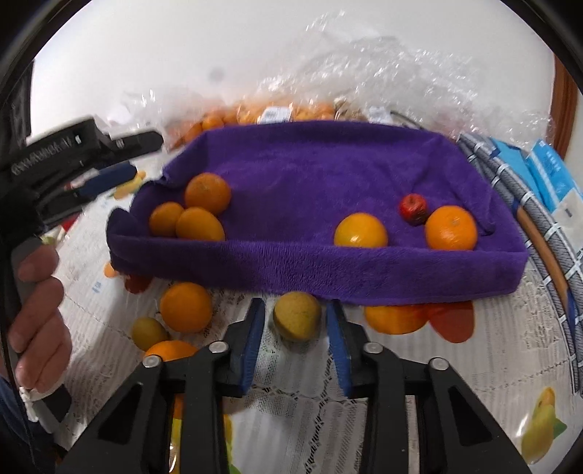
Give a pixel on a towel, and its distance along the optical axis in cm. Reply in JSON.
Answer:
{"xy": [316, 182], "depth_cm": 20.8}

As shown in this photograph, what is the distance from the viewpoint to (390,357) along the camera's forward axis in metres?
0.070

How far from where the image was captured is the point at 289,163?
23.5 centimetres

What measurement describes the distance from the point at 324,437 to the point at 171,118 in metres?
0.418

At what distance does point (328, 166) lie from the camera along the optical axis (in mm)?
228

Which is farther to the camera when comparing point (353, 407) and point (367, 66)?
point (367, 66)

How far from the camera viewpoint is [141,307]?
0.458 feet

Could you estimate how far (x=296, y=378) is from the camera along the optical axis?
0.107 metres

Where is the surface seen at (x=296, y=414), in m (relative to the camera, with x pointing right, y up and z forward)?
(0.000, -0.087, 0.093)

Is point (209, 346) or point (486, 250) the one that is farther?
point (486, 250)

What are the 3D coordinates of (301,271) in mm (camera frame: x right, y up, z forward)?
(3, -13, 123)

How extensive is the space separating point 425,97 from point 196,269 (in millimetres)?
416

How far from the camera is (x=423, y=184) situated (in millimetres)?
196

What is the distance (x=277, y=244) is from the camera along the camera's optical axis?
0.119 metres

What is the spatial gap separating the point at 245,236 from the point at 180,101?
0.287 metres

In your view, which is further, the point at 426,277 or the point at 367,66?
the point at 367,66

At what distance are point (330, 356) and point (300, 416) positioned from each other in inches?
1.51

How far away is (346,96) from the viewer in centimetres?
30.0
